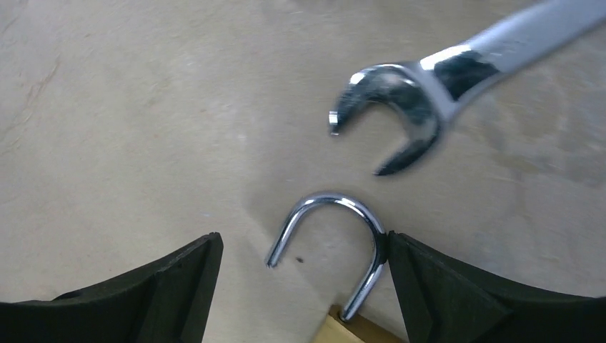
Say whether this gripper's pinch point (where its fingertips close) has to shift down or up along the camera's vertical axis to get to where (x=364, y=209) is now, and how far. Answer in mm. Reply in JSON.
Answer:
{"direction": "up", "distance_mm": 19}

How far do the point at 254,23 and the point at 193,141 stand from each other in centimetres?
7.2

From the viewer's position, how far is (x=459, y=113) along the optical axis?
5.28 inches

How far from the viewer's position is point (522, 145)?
130 millimetres

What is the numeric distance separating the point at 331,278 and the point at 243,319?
68 millimetres

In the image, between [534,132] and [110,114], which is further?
[110,114]

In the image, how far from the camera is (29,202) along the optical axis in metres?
0.226

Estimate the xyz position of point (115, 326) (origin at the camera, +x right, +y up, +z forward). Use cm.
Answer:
(-4.1, -3.2, 6.5)

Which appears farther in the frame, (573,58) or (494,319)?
(573,58)

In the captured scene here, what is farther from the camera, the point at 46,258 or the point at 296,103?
the point at 46,258

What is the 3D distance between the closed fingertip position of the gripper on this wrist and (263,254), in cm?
4.1

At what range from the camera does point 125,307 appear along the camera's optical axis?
0.069 m

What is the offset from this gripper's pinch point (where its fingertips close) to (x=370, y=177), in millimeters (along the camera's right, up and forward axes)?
(33, 35, 5)

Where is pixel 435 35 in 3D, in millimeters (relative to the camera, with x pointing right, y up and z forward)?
(54, 59, 130)

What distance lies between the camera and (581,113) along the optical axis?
12.2 cm

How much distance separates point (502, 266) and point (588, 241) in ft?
0.114

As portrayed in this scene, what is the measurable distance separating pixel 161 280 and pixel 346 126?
10.1 centimetres

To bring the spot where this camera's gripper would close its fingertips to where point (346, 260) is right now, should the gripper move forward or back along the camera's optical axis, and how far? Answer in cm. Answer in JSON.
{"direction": "forward", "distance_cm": 1.8}

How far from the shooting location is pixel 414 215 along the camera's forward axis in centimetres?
15.0

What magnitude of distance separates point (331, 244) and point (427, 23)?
0.373 feet

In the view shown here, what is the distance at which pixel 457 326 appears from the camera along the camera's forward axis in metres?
0.080

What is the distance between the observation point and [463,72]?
0.415 feet

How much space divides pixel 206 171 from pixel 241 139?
0.099ft

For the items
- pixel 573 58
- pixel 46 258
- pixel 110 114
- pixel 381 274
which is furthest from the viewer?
pixel 46 258

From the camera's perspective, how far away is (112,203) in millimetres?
203

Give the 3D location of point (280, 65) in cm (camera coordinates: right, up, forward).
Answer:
(-1.4, 5.4, 15.2)

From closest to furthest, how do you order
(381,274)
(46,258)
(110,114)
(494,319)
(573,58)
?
1. (494,319)
2. (573,58)
3. (381,274)
4. (110,114)
5. (46,258)
